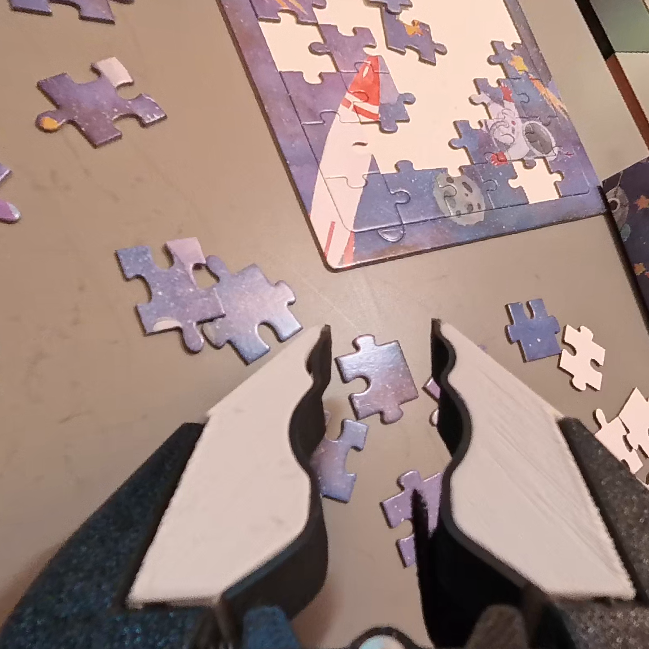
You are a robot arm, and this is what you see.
Which has the larger distance to the camera, the spot at (105,512) or the spot at (400,207)?
spot at (400,207)
Report the depth value at the spot at (253,399). Answer in meters.
0.102
Distance of the spot at (33,645) from the lens? Answer in meters.
0.059
I'm trying to figure out if the spot at (544,257) or the spot at (342,221) is closer to the camera. Which?
spot at (342,221)
Could you check if the spot at (182,485) is closer to the camera than 0.1 m?
yes
Not the pixel distance, the real one: how far is the spot at (342,221) from the spot at (400,207)? Answer in meters.
0.034
